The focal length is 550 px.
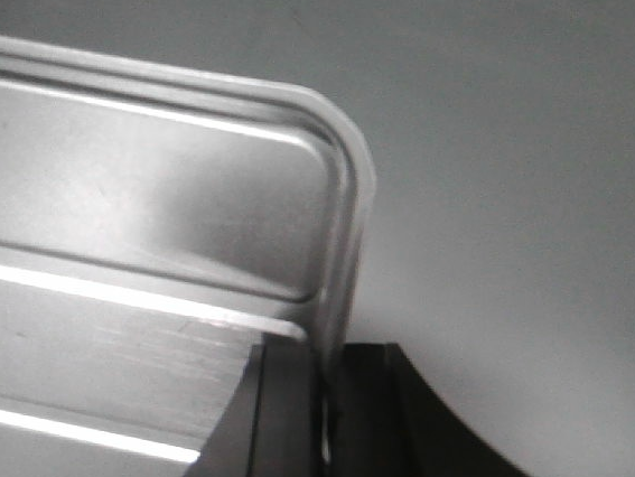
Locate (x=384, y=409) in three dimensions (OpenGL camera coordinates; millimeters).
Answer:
(11, -28, -90)

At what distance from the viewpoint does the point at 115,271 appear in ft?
0.410

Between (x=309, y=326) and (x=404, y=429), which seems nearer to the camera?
(x=404, y=429)

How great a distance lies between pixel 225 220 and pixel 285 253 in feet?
0.048

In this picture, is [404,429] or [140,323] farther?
[140,323]

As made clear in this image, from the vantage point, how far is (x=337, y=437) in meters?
0.086

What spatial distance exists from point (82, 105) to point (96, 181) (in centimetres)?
1.6

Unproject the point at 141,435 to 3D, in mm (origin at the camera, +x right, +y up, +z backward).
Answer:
(-43, -49, -138)

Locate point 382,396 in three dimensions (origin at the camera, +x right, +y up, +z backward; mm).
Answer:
(11, -27, -94)

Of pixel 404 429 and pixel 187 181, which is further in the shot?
pixel 187 181

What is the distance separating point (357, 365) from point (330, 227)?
0.031 meters

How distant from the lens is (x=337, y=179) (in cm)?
11.5

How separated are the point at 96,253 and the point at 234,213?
0.110 ft

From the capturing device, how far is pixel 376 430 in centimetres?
8.6

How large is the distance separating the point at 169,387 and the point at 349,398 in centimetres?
5.8

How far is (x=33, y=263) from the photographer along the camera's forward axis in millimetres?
125

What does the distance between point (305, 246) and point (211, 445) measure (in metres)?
0.049

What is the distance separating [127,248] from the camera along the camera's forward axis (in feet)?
0.404

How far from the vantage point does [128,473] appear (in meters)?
0.141

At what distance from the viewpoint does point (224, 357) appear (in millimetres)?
128

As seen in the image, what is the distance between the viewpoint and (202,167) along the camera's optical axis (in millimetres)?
118
